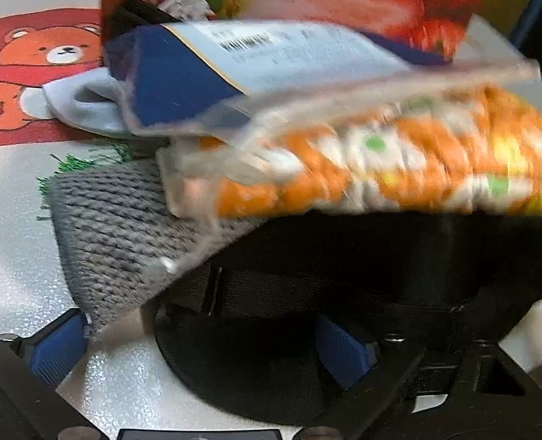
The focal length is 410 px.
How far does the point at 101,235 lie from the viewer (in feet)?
0.385

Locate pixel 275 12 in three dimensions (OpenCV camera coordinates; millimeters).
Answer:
(7, -134, 243)

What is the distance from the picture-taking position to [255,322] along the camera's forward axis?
0.148 meters

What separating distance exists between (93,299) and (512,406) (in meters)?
0.115

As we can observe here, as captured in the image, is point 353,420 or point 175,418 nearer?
point 353,420

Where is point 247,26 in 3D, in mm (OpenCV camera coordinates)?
(-8, -90, 176)

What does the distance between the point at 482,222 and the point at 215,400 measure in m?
0.120

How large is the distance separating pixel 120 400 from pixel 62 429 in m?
0.088

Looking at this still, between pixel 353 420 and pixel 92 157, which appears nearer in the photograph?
pixel 353 420

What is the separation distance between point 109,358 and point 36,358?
0.059 meters

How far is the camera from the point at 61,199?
0.393 ft

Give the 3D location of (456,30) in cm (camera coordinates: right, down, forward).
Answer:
(15.9, -15.2, 28.6)

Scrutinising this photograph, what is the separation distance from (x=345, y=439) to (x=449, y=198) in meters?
0.083

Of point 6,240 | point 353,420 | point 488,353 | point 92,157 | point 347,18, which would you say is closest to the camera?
point 353,420

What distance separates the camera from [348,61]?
0.165 metres

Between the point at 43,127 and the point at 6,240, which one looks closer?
the point at 6,240

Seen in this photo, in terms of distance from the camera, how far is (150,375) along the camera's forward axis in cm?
14.5

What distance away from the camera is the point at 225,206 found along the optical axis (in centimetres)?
10.1

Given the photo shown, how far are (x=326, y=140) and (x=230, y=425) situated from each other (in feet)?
0.352

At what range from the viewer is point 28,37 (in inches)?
9.98

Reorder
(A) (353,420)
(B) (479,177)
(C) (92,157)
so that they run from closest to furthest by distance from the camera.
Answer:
(A) (353,420) → (B) (479,177) → (C) (92,157)

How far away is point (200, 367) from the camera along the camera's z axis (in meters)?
0.145

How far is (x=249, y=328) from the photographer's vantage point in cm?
14.7
